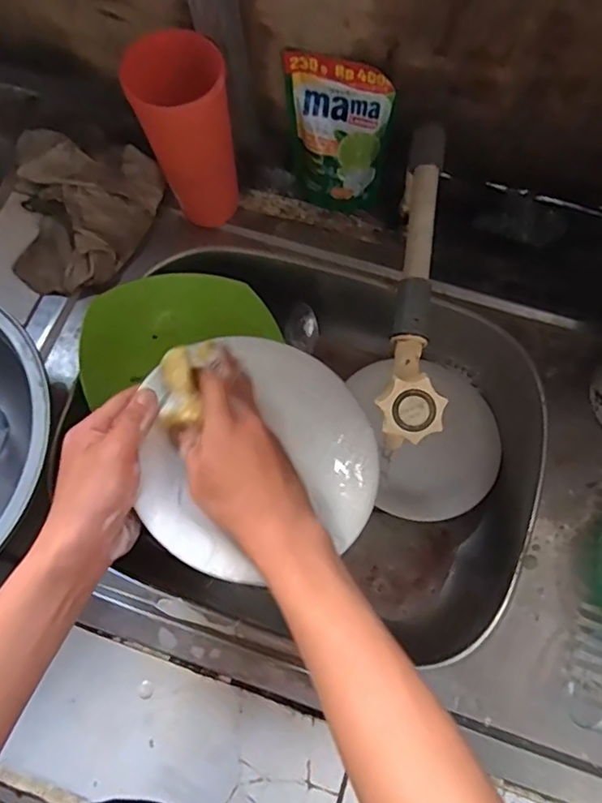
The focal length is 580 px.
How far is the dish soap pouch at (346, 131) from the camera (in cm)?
59.7
